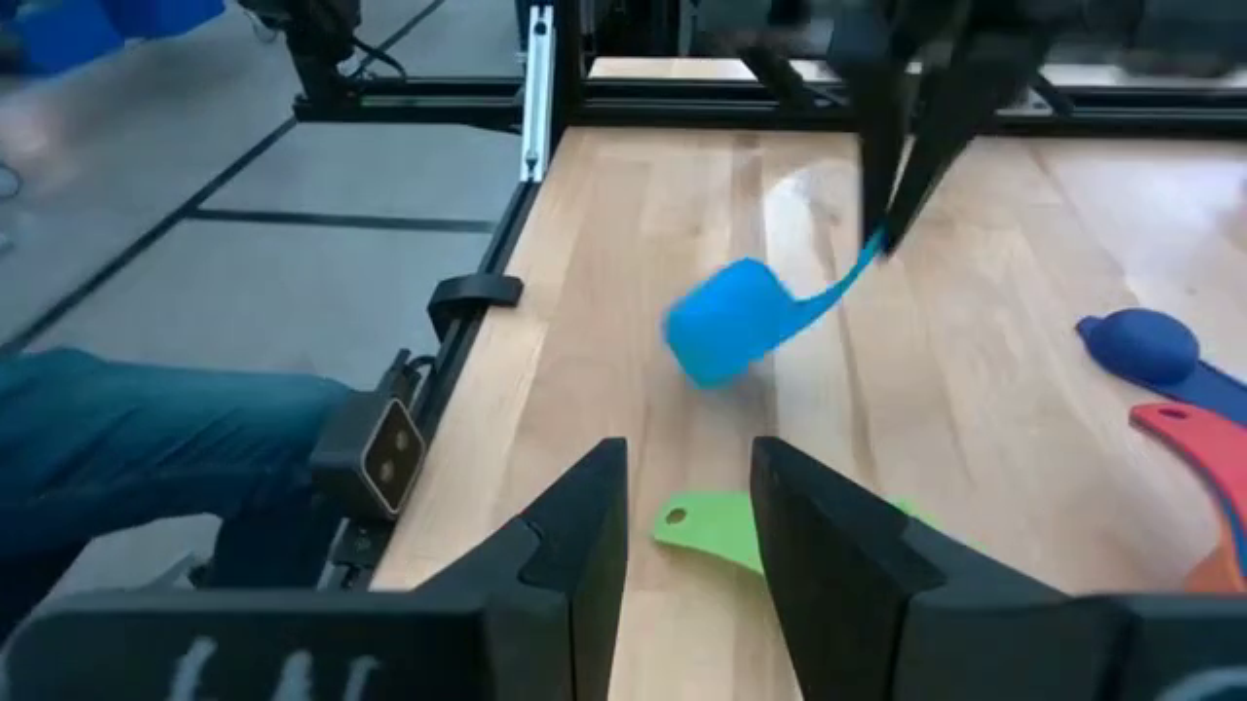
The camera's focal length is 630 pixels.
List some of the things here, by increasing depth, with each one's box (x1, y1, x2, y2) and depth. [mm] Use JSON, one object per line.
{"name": "green measuring spoon", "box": [651, 493, 929, 574], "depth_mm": 276}
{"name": "dark blue measuring spoon", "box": [1076, 308, 1247, 426], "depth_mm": 344}

